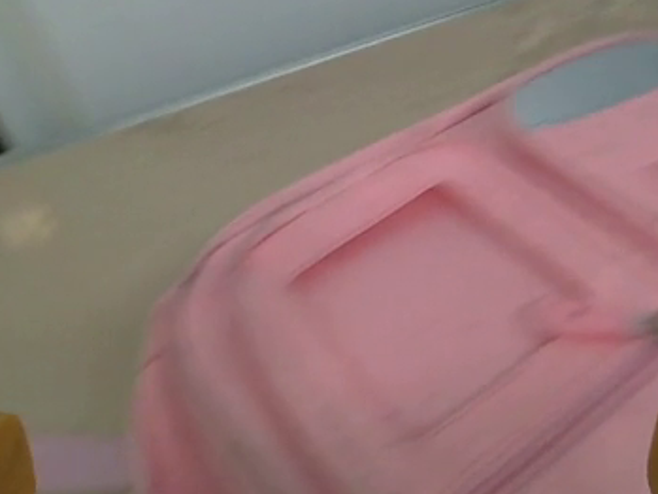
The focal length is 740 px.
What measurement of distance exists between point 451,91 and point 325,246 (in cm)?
25.9

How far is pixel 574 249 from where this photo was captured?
0.773 ft

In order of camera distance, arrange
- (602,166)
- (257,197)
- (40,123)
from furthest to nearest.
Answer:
(40,123) > (257,197) > (602,166)

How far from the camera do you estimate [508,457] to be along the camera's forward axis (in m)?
0.198

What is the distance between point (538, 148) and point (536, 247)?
0.047 m

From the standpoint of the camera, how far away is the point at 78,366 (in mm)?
378

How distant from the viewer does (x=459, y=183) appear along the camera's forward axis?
26.4 cm

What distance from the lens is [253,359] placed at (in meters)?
0.242

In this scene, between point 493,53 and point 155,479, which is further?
point 493,53

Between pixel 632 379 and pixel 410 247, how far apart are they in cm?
8.3

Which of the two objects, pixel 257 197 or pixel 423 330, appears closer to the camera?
pixel 423 330

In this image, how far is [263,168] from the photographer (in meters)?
0.463

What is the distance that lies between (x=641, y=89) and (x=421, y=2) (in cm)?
36.0

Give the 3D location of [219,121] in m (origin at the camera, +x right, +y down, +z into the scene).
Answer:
(-0.076, -0.087, 0.508)

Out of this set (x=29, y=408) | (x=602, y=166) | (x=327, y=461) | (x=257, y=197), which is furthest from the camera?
(x=257, y=197)

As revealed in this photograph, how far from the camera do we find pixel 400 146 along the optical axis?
300mm

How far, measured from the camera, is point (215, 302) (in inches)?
10.46

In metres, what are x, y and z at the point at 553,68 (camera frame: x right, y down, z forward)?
(0.095, -0.075, 0.306)

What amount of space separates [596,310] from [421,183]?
78 millimetres

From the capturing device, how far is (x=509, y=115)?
0.286 metres

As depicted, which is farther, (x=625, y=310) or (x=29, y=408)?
(x=29, y=408)

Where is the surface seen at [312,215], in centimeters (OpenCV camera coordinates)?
(-0.6, -1.2, 26.8)

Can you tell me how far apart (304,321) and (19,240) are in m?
0.282
